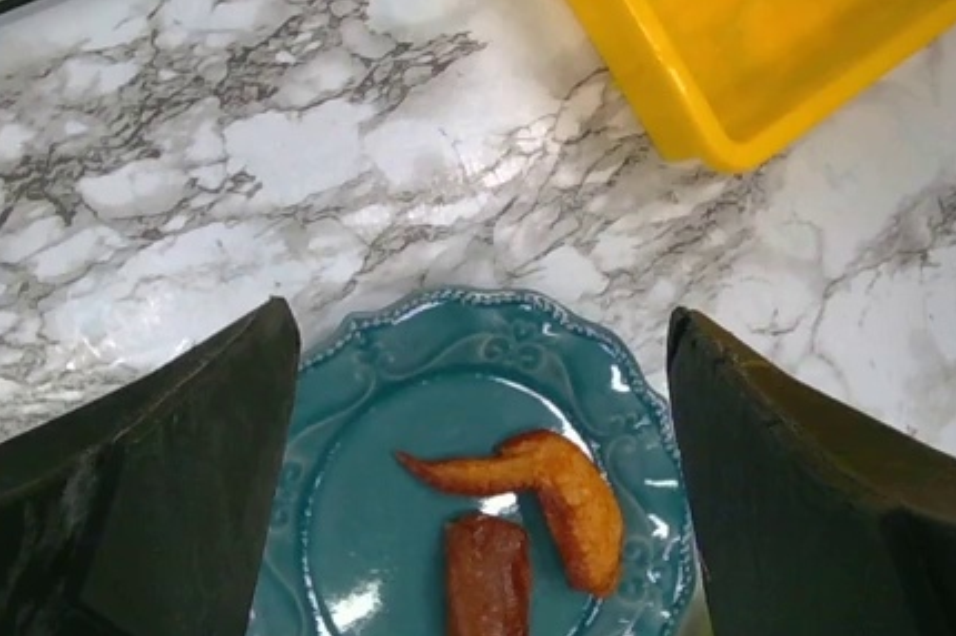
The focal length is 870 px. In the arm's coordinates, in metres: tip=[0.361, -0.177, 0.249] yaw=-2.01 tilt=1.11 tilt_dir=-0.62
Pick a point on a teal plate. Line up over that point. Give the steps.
Teal plate: pixel (450, 372)
Spot straight below the gripper: (312, 371)
Offset right in the image ~ 0.060 m
Offset up in the image ~ 0.000 m
Image right, in the arm's axes = (cos(yaw), sin(yaw)) = (cos(-2.01), sin(-2.01)) = (-0.425, -0.905)
Image up, in the arm's axes = (-sin(yaw), cos(yaw)) = (0.905, -0.425)
Move = offset right * image right + offset up * image up = 0.060 * (-0.425, -0.905) + 0.000 * (0.905, -0.425) = (-0.025, -0.054) m
New position = tip + move = (0.361, -0.177) + (-0.025, -0.054) = (0.336, -0.231) m
Distance to move = sqrt((-0.025)**2 + (-0.054)**2) = 0.060 m
Lined up to begin with (within 0.02 m)? 0.060 >= 0.02, so no
